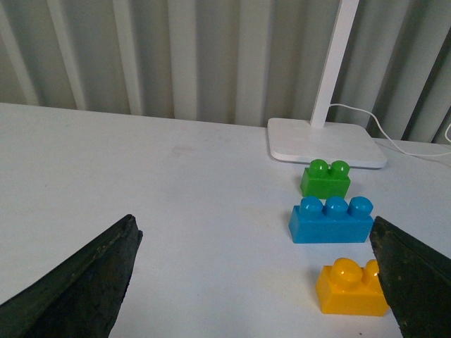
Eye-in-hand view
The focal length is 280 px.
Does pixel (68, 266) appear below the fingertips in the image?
yes
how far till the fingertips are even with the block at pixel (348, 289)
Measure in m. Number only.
0.088
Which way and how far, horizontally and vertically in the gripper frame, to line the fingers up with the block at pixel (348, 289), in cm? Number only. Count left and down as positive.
(-10.2, 15.2)
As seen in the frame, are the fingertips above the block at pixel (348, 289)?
yes
